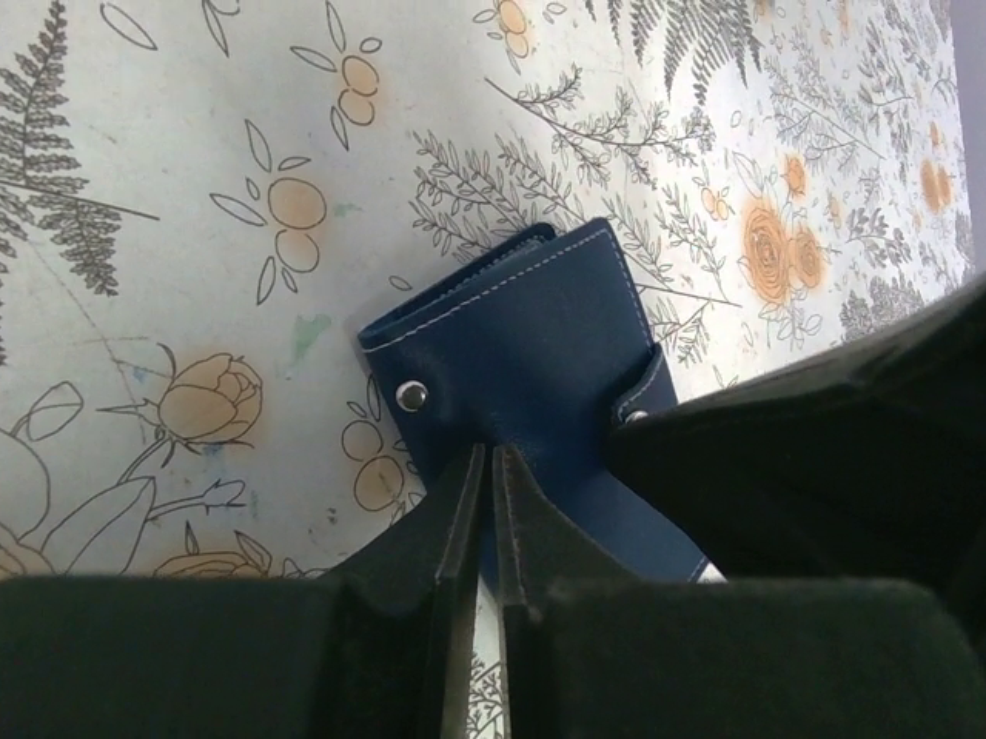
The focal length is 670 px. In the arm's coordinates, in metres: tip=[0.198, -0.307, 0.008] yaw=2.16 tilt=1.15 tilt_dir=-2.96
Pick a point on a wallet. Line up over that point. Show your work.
Wallet: pixel (515, 361)
Going straight down, the gripper lands at: (488, 459)
Offset right in the picture ≈ 0.007 m
Offset up in the picture ≈ 0.023 m
Picture right, in the arm's axes = (cos(yaw), sin(yaw)) = (cos(2.16), sin(2.16)) = (-0.556, 0.831)
Picture up, in the arm's axes = (-sin(yaw), cos(yaw)) = (-0.831, -0.556)
Move = offset right × picture right + offset up × picture up = 0.007 × (-0.556, 0.831) + 0.023 × (-0.831, -0.556) = (-0.023, -0.007) m
Target = tip + move = (0.198, -0.307) + (-0.023, -0.007) = (0.175, -0.314) m
Distance to move = √((-0.023)² + (-0.007)²) = 0.024 m
Lined up before the move (within 0.02 m)? 0.024 ≥ 0.02, so no
